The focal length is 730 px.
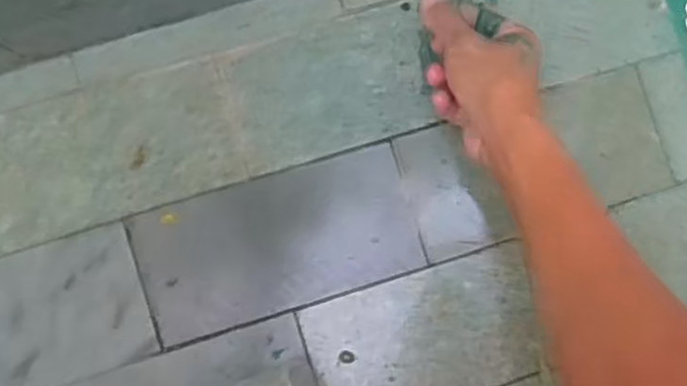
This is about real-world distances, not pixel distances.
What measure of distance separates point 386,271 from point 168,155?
0.184 meters

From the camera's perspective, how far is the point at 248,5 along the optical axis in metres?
0.588

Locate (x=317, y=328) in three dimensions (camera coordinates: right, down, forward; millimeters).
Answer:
(-16, 101, 556)

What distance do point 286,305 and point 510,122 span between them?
0.229m

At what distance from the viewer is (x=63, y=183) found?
1.945 ft

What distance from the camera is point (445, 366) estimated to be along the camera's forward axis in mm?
540

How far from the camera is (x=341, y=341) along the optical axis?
1.811 ft

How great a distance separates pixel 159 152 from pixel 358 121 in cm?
14.9

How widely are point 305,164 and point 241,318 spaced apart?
12.3 centimetres

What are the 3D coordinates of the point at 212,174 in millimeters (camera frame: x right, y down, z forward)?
(-92, -14, 581)

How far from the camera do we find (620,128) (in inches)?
21.31

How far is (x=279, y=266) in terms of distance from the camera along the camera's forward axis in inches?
22.19

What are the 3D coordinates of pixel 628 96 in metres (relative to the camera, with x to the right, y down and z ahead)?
(0.222, -0.076, 0.541)

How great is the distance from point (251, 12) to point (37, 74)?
161 mm

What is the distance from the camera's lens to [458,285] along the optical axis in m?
0.544

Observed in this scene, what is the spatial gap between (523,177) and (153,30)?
1.057 feet

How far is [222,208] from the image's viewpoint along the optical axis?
0.572 metres

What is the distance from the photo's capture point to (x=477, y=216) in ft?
1.788
